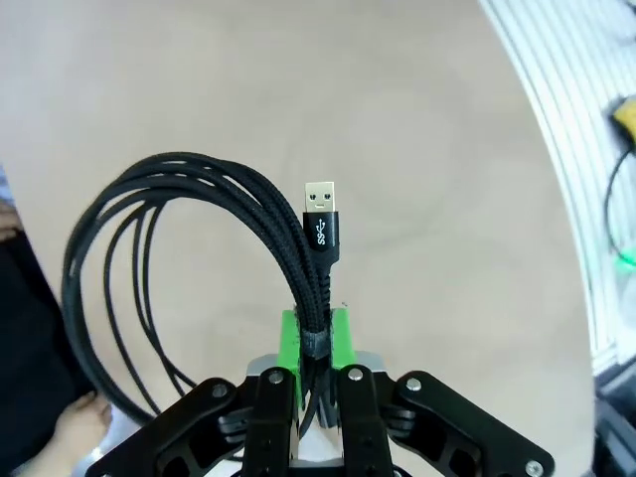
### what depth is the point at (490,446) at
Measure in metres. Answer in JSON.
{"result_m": 0.074}

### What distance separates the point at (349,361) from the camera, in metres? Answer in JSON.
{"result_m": 0.113}

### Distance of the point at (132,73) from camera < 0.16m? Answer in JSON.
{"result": false}

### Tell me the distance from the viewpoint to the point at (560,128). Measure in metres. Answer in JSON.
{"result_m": 0.432}

